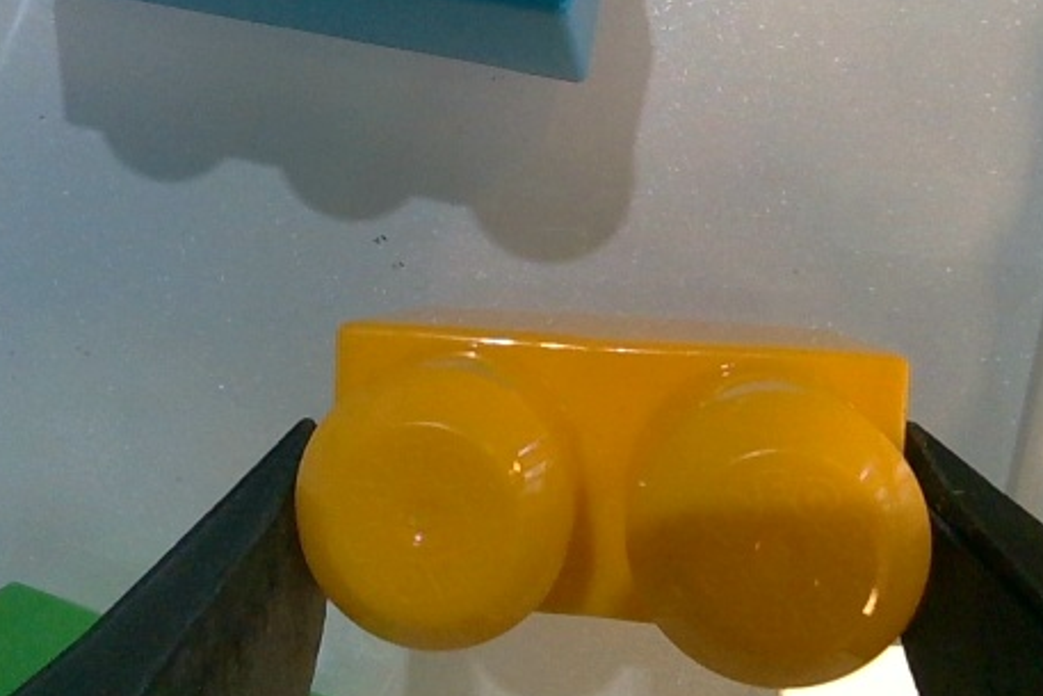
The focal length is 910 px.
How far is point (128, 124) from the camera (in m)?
0.153
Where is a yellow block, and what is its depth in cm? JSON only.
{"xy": [615, 389], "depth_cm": 9.5}
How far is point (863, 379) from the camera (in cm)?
9.4
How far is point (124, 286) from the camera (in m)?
0.152
